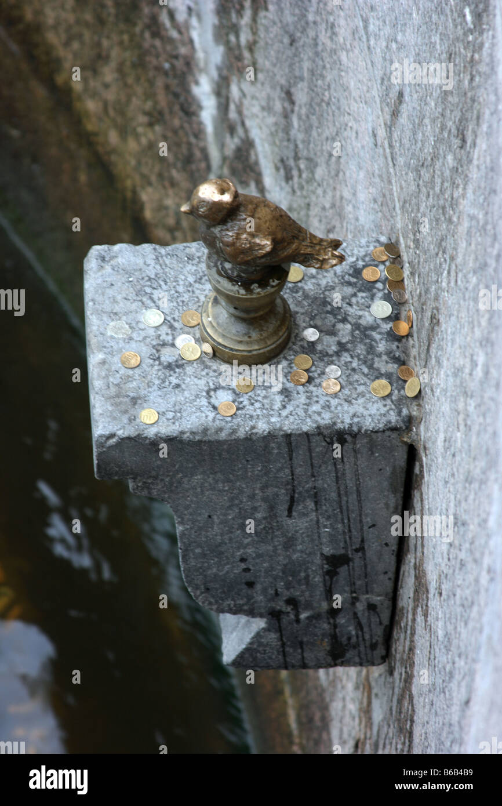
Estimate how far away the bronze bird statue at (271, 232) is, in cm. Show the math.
Edge pixels: (196, 187), (336, 266)
Actual span ≈ 15.0 cm
Span in the image = sqrt((336 - 196)^2 + (266 - 187)^2) = 161 px
Focal length ≈ 3690 px
Distance = focal length * actual span / span in the image = 3690 * 15.0 / 161 = 343.8 cm
